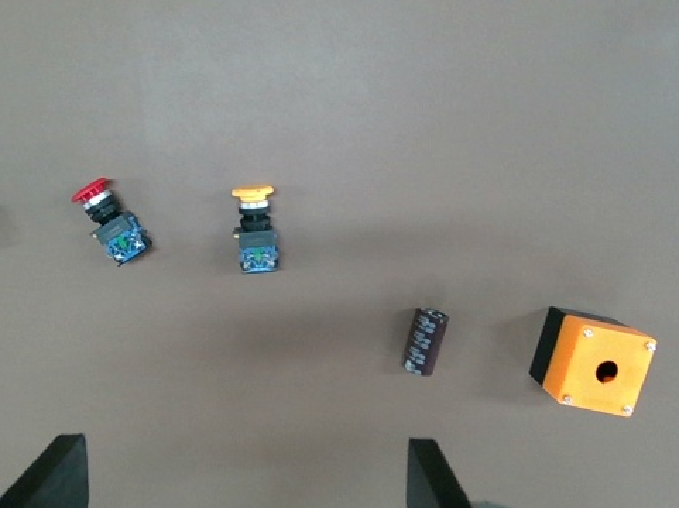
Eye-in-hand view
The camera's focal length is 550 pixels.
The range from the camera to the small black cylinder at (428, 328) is 524mm.
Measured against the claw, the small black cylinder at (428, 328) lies right.
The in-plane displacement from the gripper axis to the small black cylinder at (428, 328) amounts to 148mm right and 53mm down.
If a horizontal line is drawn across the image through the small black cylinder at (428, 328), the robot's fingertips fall below it.
